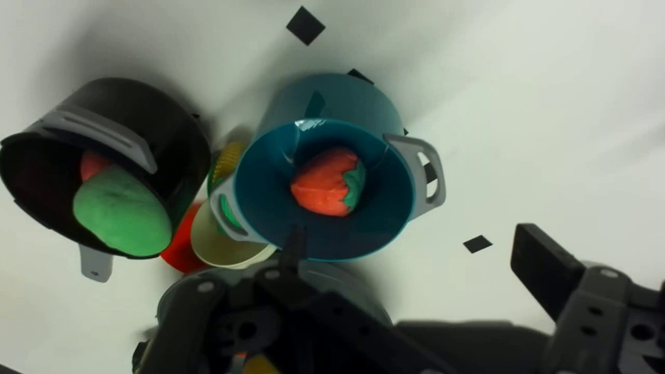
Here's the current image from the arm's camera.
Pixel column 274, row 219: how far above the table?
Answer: 61 millimetres.
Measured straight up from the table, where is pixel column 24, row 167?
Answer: 74 millimetres.
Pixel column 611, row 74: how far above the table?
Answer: 0 millimetres.
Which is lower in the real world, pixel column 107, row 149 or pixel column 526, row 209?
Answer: Pixel column 526, row 209.
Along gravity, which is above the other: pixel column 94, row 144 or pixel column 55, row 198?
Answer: Pixel column 94, row 144.
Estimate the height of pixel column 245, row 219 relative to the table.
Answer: 82 millimetres.
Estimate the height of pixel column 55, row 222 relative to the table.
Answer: 75 millimetres.
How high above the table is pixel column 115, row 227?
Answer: 98 millimetres.
